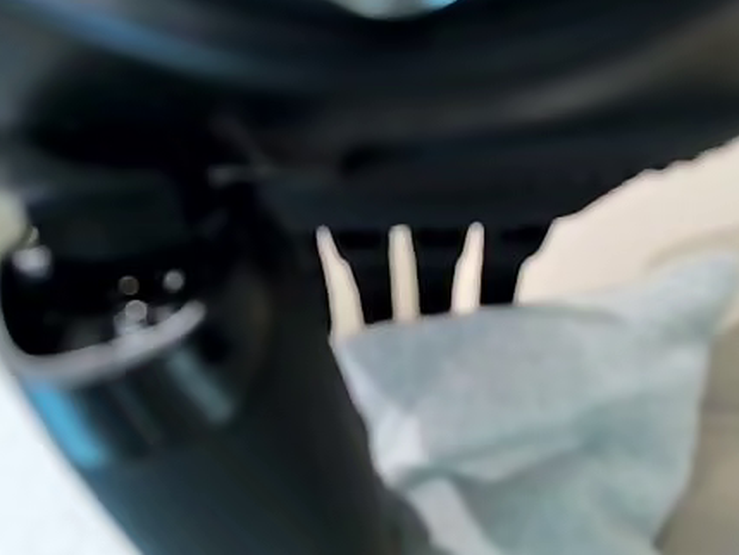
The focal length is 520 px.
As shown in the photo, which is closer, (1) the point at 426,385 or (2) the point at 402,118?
(2) the point at 402,118

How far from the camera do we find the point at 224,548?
6.6 centimetres

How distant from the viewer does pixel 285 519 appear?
0.068 meters

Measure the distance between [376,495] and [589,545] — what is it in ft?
0.197

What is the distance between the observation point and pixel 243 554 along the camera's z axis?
6.7 cm

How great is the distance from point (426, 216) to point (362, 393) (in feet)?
0.219

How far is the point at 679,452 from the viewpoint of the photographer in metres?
0.117

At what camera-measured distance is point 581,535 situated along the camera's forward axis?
0.356ft

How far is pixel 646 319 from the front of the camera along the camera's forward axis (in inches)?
4.85

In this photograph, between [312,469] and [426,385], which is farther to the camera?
[426,385]

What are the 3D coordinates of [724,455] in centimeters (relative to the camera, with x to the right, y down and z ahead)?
(10.2, 5.1, 13.6)

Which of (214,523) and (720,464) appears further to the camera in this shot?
(720,464)

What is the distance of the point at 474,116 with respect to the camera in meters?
0.056

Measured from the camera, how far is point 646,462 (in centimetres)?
11.5

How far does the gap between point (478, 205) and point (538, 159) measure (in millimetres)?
11

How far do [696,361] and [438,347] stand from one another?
0.215 ft

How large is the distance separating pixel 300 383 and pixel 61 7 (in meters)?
0.043

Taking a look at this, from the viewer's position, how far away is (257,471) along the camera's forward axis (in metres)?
0.063

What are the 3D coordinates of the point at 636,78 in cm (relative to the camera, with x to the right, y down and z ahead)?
(2.7, -2.0, 5.2)

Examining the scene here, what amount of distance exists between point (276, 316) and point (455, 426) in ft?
0.228

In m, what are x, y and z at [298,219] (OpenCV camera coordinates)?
(-0.009, -0.007, 0.070)
